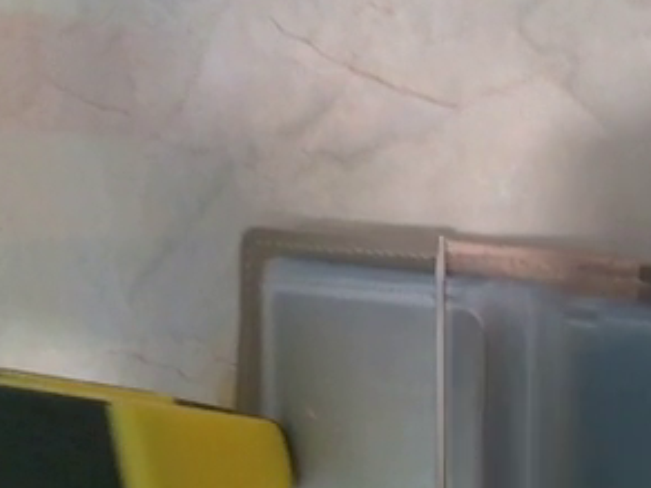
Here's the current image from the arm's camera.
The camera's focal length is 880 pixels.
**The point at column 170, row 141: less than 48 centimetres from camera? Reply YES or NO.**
YES

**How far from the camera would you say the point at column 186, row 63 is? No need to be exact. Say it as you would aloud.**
twenty-two centimetres

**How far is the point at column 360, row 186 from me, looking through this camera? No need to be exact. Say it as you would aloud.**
seventeen centimetres

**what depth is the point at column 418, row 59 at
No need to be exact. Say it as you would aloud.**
sixteen centimetres

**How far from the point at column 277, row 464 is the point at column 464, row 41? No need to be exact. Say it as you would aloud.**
nine centimetres

